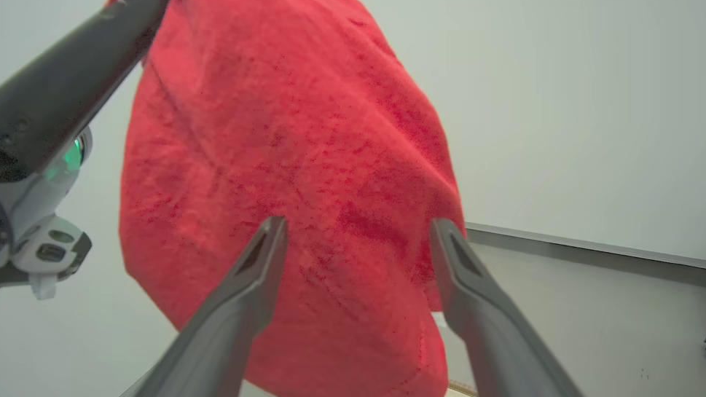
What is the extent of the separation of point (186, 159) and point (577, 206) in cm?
83.3

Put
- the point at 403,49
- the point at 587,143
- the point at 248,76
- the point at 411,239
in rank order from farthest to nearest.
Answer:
the point at 403,49 > the point at 587,143 > the point at 411,239 > the point at 248,76

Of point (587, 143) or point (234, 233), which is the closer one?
point (234, 233)

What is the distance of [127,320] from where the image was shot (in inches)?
25.80

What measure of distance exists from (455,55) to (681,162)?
449 millimetres

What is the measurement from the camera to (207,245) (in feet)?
0.372

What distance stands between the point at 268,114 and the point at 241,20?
0.096 feet

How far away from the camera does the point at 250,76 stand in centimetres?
10.5

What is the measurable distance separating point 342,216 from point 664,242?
85.6 cm

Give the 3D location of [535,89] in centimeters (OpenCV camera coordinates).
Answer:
(35.2, -20.9, 69.0)

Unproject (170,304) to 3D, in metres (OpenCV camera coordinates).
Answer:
(-0.062, 0.036, 0.120)

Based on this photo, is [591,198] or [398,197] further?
[591,198]

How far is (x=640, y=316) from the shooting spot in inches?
26.85

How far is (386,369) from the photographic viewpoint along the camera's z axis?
0.123 meters

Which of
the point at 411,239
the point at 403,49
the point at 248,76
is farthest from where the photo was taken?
the point at 403,49

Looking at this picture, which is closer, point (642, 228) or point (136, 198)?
point (136, 198)

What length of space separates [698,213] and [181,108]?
0.871 meters

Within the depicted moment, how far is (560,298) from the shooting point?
75.4 cm

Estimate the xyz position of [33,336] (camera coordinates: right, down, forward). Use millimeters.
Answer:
(-503, 217, 534)

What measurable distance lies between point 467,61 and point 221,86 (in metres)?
0.726

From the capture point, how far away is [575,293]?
2.484 feet

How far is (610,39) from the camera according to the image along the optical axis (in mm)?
593

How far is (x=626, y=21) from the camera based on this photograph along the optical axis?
1.869ft
